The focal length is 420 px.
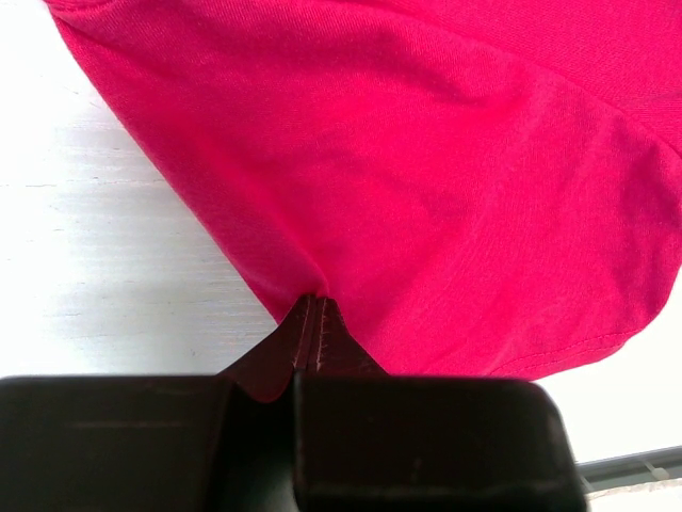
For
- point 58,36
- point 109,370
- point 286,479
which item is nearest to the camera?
point 286,479

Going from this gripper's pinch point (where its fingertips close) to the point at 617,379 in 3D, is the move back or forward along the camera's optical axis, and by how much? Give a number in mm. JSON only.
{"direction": "forward", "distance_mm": 70}

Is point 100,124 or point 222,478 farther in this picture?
point 100,124

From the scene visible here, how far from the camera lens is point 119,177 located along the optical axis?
0.12m

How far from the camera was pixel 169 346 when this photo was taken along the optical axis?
146 millimetres

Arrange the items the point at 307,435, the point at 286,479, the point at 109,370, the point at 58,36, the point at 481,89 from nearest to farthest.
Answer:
the point at 307,435, the point at 286,479, the point at 58,36, the point at 481,89, the point at 109,370

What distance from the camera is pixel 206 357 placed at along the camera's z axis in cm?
15.2

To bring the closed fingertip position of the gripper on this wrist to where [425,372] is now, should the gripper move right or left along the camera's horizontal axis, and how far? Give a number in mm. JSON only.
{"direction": "right", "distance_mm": 43}

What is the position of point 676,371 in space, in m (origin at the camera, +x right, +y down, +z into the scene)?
(0.190, 0.062, 0.229)

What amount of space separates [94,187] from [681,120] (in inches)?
7.54

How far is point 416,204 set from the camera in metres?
0.14

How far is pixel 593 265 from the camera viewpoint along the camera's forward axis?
0.17 meters

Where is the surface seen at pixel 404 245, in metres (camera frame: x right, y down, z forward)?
(0.024, -0.005, 0.142)

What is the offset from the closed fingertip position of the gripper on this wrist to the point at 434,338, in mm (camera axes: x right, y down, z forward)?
(45, 14, 14)

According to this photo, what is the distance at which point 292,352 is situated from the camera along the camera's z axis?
0.09 metres

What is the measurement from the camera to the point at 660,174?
152 mm

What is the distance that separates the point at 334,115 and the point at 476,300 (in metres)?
0.09

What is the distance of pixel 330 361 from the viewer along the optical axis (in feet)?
0.29

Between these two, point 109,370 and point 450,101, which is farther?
point 109,370

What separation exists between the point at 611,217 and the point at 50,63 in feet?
0.61

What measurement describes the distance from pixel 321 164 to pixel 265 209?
0.02 m

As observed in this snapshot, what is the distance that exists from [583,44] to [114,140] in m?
0.14

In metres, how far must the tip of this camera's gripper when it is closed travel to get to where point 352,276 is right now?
0.02

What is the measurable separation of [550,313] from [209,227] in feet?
0.46

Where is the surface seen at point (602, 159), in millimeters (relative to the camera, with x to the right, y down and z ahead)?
(95, -35, 146)

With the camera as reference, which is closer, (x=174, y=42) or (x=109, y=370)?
(x=174, y=42)

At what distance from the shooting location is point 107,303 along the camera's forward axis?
133 millimetres
